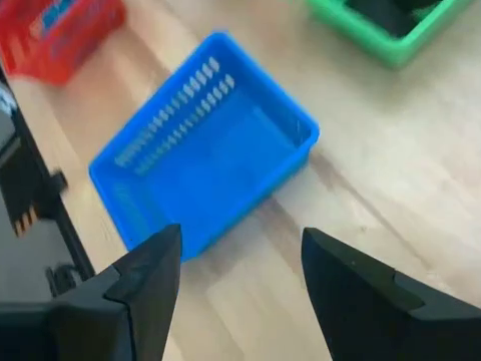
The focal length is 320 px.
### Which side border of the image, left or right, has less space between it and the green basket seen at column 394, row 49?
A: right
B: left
A: right

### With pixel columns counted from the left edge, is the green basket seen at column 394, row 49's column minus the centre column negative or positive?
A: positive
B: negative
A: positive

